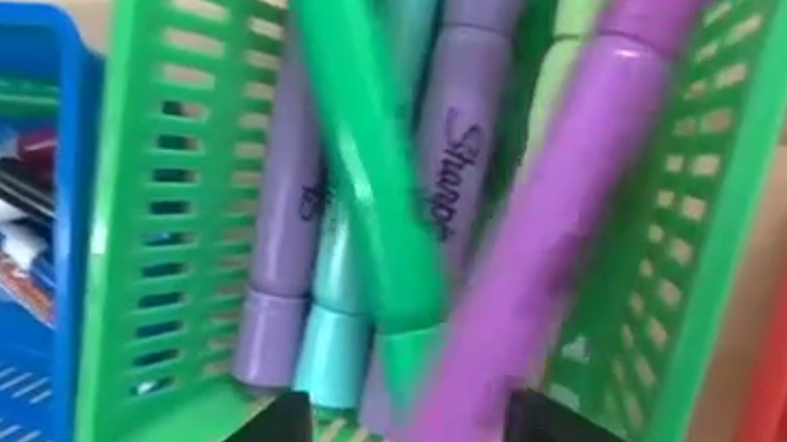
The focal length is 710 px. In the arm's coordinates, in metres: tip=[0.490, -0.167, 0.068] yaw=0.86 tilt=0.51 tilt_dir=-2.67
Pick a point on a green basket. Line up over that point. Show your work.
Green basket: at (187, 232)
Going straight down, the gripper lands at: (461, 380)
Offset right in the image ≈ -0.068 m
Offset up in the image ≈ 0.024 m
Image right, in the arm's axes = (cos(yaw), sin(yaw)) = (cos(0.86), sin(0.86)) = (0.652, 0.758)
Image up, in the arm's axes = (-sin(yaw), cos(yaw)) = (-0.758, 0.652)
Move = offset right × image right + offset up × image up = -0.068 × (0.652, 0.758) + 0.024 × (-0.758, 0.652) = (-0.063, -0.036) m
Target = tip + move = (0.490, -0.167) + (-0.063, -0.036) = (0.427, -0.203) m
Length of the move = √((-0.063)² + (-0.036)²) = 0.073 m
Lined up before moving (within 0.02 m)? 0.073 ≥ 0.02, so no
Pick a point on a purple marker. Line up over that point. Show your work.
Purple marker: at (532, 276)
Going straight down, the gripper lands at: (461, 380)
Offset right in the image ≈ 0.010 m
Offset up in the image ≈ 0.019 m
Image right, in the arm's axes = (cos(yaw), sin(yaw)) = (cos(0.86), sin(0.86)) = (0.652, 0.758)
Image up, in the arm's axes = (-sin(yaw), cos(yaw)) = (-0.758, 0.652)
Move = offset right × image right + offset up × image up = 0.010 × (0.652, 0.758) + 0.019 × (-0.758, 0.652) = (-0.008, 0.020) m
Target = tip + move = (0.490, -0.167) + (-0.008, 0.020) = (0.482, -0.147) m
Length of the move = √((-0.008)² + 0.020²) = 0.022 m
Lined up before moving (within 0.02 m)? 0.022 ≥ 0.02, so no
